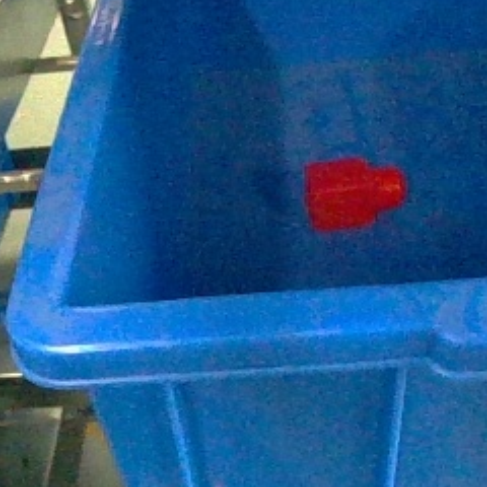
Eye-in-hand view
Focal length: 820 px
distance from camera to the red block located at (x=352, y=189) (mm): 503
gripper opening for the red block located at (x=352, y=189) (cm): 4.5
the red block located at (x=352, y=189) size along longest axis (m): 0.063
